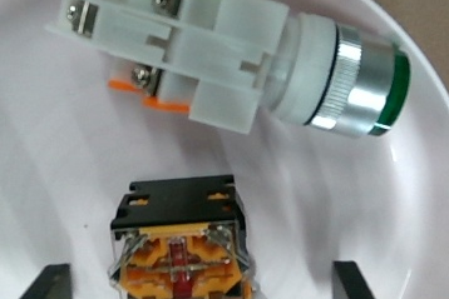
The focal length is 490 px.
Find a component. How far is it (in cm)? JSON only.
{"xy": [210, 51], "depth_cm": 10.2}
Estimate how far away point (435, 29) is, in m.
0.139
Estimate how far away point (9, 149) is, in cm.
14.4
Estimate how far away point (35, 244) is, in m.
0.153
